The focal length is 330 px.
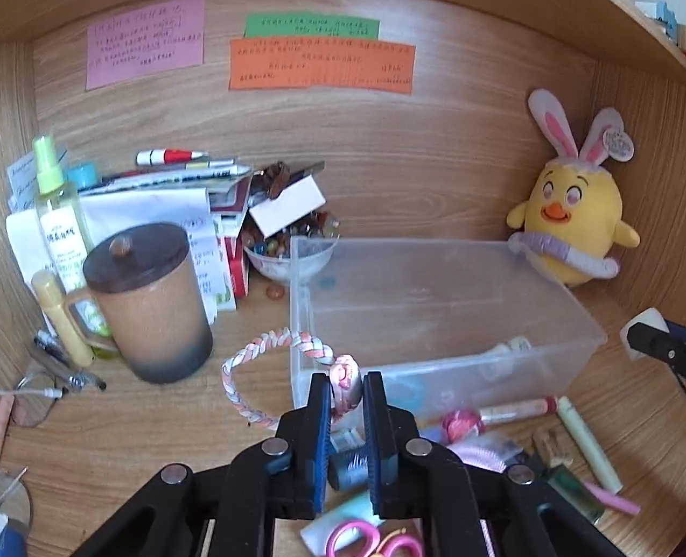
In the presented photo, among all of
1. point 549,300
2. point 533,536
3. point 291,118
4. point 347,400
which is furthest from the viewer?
point 291,118

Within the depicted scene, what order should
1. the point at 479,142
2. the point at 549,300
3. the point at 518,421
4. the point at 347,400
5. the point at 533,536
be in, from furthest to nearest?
the point at 479,142 > the point at 549,300 > the point at 518,421 > the point at 347,400 > the point at 533,536

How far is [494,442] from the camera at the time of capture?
0.19 metres

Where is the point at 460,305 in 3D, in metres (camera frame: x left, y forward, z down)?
(-0.132, 0.356, 0.029)

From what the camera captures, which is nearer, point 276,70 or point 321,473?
point 321,473

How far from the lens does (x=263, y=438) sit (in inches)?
8.57

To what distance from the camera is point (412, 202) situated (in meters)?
0.43

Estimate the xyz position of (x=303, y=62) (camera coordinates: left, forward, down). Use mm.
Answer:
(43, 307, -238)

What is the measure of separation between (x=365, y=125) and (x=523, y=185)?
27.2 cm

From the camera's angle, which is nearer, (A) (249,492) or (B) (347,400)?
(A) (249,492)

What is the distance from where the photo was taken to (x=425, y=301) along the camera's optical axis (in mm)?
359

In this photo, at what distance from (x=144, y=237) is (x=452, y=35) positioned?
39.9cm

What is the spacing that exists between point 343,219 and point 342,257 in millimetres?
118

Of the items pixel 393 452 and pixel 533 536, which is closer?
pixel 533 536

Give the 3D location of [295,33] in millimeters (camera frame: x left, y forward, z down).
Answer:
(52, 284, -266)

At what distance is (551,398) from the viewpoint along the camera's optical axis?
23.2 cm

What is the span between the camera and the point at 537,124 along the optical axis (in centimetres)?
39.2

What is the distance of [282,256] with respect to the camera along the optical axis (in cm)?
32.7

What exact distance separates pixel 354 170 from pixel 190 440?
1.114 ft

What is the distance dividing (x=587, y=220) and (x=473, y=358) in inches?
11.43

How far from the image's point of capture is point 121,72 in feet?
0.83

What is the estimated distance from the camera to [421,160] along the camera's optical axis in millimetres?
402

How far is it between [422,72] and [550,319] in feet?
1.03
